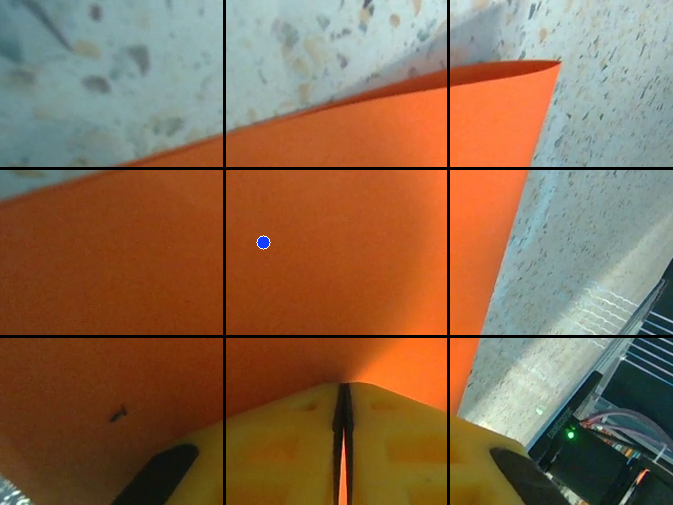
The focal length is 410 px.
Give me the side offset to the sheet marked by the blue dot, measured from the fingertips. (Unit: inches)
0.4 in to the left to line up with the sheet marked by the blue dot.
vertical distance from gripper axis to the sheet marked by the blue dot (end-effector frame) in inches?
Nudge it 1.9 in up.
